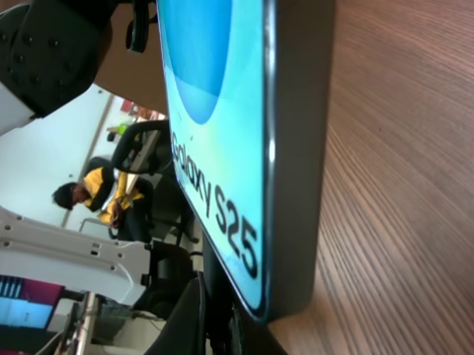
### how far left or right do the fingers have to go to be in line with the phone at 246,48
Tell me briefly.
Close to 0.4 cm right.

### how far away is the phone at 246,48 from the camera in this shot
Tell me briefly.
Approximately 3.7 cm.

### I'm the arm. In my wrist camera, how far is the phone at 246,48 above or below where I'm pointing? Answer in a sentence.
The phone at 246,48 is 6.9 cm up.

